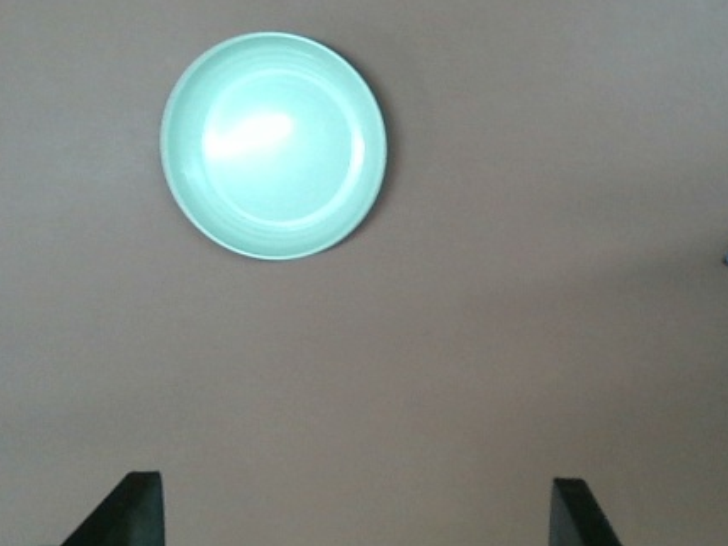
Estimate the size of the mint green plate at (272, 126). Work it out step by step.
Physical span ≈ 19.9 cm
Edges: (274, 33), (274, 258)
Apparent span = 258 − 33 = 225 px
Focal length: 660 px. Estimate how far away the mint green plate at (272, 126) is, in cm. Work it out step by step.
Depth = focal length × physical span ÷ apparent span = 660 × 19.9 ÷ 225 = 58.4 cm
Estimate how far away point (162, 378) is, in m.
0.649
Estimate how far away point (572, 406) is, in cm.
64.4
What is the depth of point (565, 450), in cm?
65.2
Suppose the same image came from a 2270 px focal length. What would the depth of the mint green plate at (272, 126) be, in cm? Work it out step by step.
Depth = focal length × physical span ÷ apparent span = 2270 × 19.9 ÷ 225 = 200.8 cm
